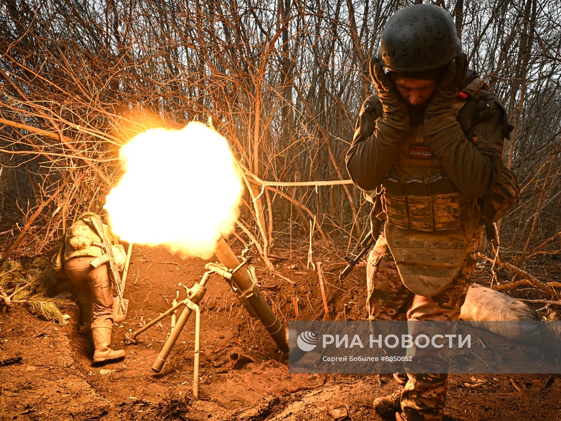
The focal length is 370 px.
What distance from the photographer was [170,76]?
5192mm

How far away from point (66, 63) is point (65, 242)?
6.65 feet

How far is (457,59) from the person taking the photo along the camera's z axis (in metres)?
1.73

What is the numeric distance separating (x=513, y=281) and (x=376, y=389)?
2.51 metres

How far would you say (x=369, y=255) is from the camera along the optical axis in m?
2.37

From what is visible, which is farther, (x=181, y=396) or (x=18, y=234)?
(x=18, y=234)

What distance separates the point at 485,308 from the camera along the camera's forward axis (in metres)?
3.33

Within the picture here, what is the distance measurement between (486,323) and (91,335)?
13.4 feet

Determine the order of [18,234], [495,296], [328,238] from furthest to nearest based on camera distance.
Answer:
[18,234] → [328,238] → [495,296]

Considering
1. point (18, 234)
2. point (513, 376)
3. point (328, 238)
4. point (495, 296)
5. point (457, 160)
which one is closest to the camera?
point (457, 160)

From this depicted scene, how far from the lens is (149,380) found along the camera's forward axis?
3326 millimetres

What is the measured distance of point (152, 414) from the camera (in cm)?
256

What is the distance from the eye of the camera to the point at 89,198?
530 cm

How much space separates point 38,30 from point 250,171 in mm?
3797

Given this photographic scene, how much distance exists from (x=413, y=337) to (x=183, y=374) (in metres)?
2.43

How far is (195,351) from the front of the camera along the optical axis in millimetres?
2843

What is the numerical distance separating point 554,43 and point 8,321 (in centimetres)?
702

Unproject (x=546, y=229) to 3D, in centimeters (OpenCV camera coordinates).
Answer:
(494, 34, 671)

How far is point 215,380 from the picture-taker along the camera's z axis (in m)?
3.50

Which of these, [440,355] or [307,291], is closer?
[440,355]

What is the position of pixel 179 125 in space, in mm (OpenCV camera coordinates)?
(-1307, -1107, 4800)

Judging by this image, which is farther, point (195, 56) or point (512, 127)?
point (195, 56)

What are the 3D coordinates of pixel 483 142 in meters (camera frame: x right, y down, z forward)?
(1.02, -0.34, 1.82)
